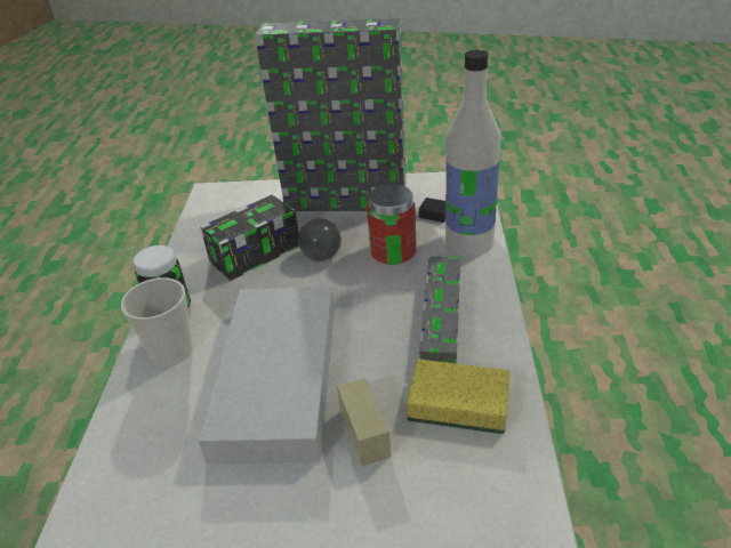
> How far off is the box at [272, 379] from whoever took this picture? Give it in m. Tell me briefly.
The box at [272, 379] sits 0.786 metres from the camera.
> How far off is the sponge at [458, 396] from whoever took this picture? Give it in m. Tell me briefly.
The sponge at [458, 396] sits 0.760 metres from the camera.
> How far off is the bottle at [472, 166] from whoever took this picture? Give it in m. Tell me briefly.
The bottle at [472, 166] sits 0.917 metres from the camera.
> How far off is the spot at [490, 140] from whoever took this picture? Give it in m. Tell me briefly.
The spot at [490, 140] sits 0.901 metres from the camera.
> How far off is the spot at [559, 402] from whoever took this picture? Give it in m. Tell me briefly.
The spot at [559, 402] sits 1.751 metres from the camera.
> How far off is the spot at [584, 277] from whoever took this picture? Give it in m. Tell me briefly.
The spot at [584, 277] sits 2.139 metres from the camera.
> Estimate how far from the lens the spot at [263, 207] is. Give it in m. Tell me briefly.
The camera sees the spot at [263, 207] at a depth of 1.035 metres.
